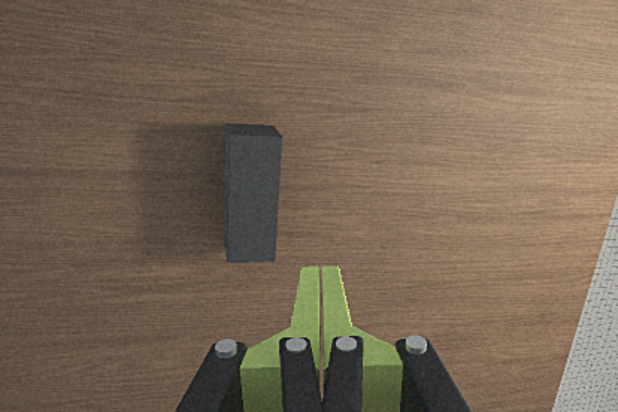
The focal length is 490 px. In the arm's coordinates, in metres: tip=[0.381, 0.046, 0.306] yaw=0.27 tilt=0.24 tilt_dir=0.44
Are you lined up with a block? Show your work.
Block: at (251, 191)
Spot straight below the gripper: (237, 122)
Error right in the image ~ 0.004 m
Error up in the image ~ -0.047 m
Image right, in the arm's axes = (cos(yaw), sin(yaw)) = (cos(0.27), sin(0.27)) = (0.964, 0.267)
Image up, in the arm's axes = (-sin(yaw), cos(yaw)) = (-0.267, 0.964)
Move = error right * image right + error up * image up = 0.004 * (0.964, 0.267) + (-0.047) * (-0.267, 0.964) = (0.016, -0.044) m
Target = tip + move = (0.381, 0.046) + (0.016, -0.044) = (0.397, 0.002) m
Distance to move = sqrt(0.016**2 + (-0.044)**2) = 0.047 m
Lined up (within 0.02 m)? 0.047 >= 0.02, so no
